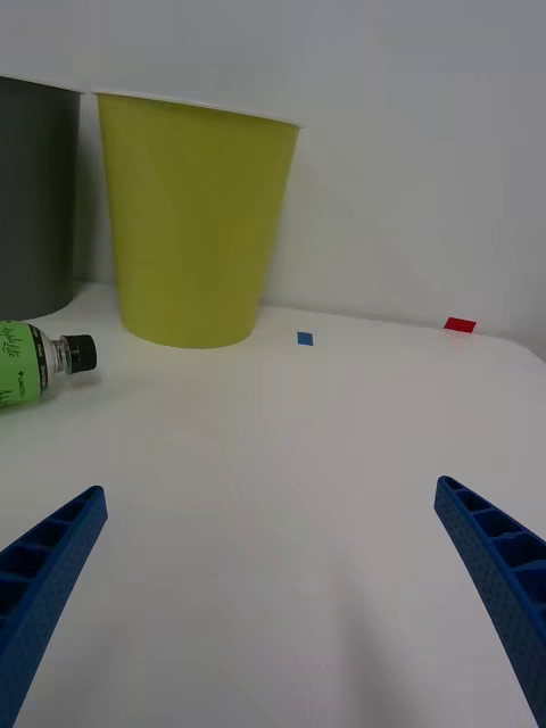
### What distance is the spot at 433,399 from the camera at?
46.3 centimetres

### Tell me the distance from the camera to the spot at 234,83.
50.1 centimetres

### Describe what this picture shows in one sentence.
Between two blue gripper fingers, a white surface holds a yellow-green bin, a dark gray bin and a green-labelled bottle with a black cap lying on its side, with small blue and red patches further back.

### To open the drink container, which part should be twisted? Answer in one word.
Cap

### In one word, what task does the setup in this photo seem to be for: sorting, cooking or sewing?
Sorting

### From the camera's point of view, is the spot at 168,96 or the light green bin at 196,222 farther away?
The spot at 168,96

